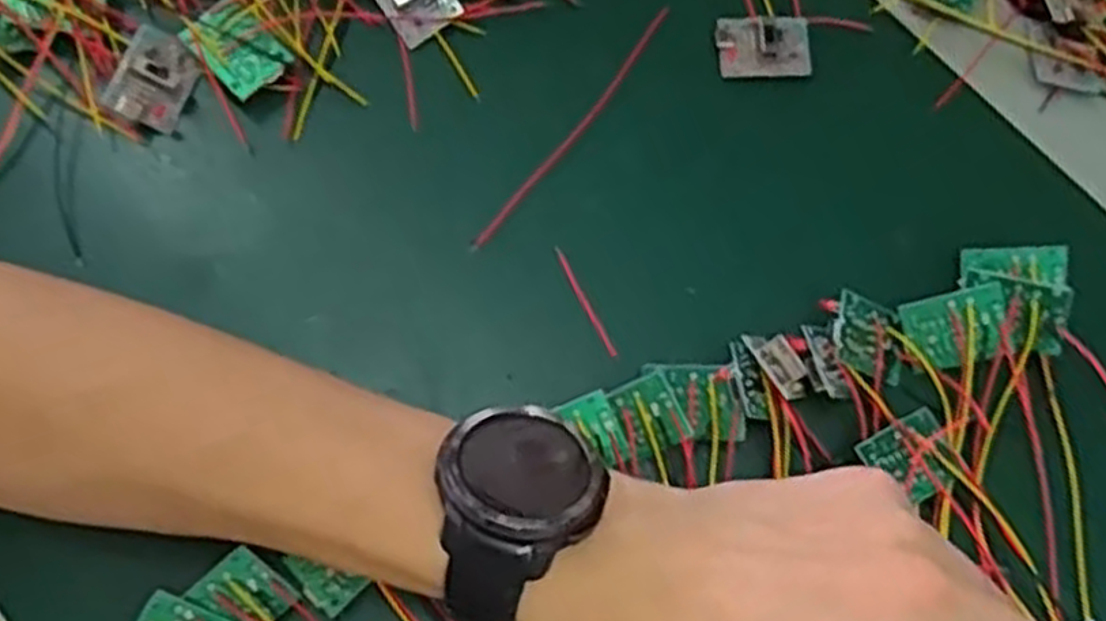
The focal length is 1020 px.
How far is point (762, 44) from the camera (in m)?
0.399
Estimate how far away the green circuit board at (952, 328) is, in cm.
36.4
